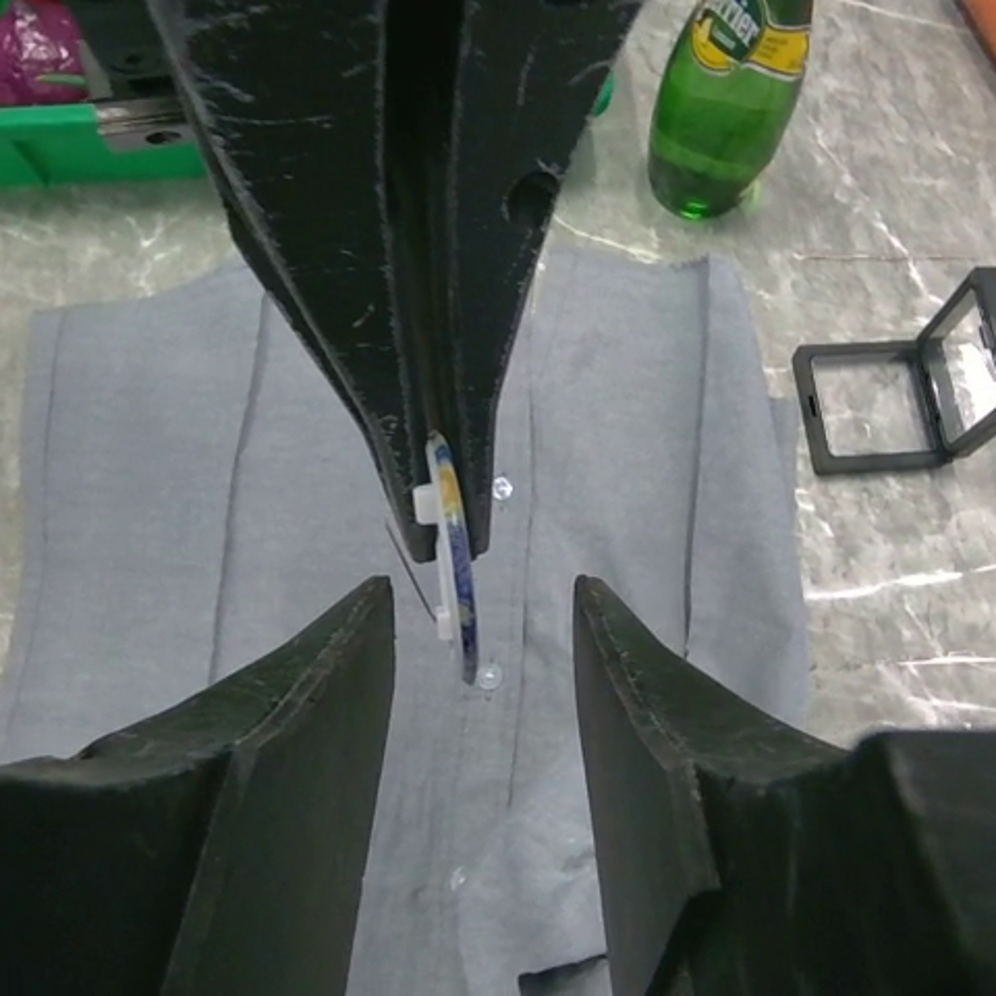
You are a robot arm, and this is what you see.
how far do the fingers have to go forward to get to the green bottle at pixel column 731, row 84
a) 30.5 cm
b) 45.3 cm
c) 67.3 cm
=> a) 30.5 cm
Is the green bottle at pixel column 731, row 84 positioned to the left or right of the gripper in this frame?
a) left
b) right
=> b) right
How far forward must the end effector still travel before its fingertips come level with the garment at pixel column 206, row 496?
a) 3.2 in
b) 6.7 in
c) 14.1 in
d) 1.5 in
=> b) 6.7 in
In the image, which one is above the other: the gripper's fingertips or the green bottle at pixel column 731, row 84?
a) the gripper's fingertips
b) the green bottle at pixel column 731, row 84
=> b) the green bottle at pixel column 731, row 84
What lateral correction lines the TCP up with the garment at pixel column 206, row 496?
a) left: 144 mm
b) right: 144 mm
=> a) left: 144 mm
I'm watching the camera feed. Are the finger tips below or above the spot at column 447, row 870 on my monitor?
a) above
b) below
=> a) above
